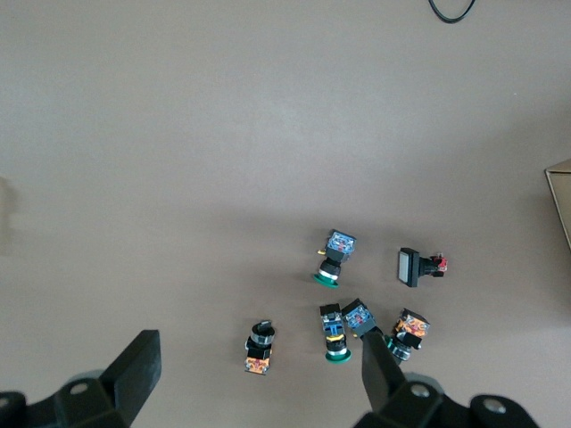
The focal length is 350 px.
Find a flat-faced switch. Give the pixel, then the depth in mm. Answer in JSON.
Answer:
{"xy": [419, 266], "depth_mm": 487}

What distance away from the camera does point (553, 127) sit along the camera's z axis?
47.8 centimetres

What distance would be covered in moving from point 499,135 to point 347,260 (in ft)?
0.913

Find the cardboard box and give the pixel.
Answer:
(560, 201)

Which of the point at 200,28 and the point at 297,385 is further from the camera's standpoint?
the point at 297,385

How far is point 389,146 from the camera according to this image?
19.31 inches

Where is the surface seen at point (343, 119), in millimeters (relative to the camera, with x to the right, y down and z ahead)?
(78, -135, 488)

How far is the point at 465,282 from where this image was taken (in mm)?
511

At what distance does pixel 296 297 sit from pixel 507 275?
315mm

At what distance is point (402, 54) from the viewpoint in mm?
474

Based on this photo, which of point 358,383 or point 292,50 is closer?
point 292,50

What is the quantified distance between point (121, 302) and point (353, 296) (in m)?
0.360

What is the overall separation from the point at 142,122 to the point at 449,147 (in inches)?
17.42

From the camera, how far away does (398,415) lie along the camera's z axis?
0.093 meters

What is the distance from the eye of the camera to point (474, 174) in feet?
1.610

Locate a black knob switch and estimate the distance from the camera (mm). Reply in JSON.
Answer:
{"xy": [258, 346], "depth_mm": 508}

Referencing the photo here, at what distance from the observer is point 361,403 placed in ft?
1.788

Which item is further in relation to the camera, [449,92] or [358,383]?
[358,383]

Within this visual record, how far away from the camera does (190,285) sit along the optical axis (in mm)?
530

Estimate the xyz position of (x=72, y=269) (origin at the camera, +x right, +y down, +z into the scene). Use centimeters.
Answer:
(-33.5, 8.5, 53.4)
